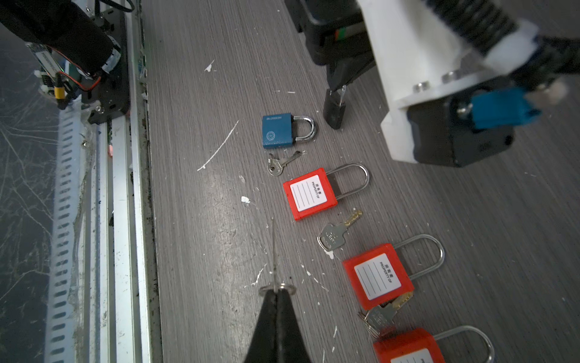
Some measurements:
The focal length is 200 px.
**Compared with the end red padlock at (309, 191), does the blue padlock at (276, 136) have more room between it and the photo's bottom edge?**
yes

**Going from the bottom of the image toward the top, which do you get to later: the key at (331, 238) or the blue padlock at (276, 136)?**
the blue padlock

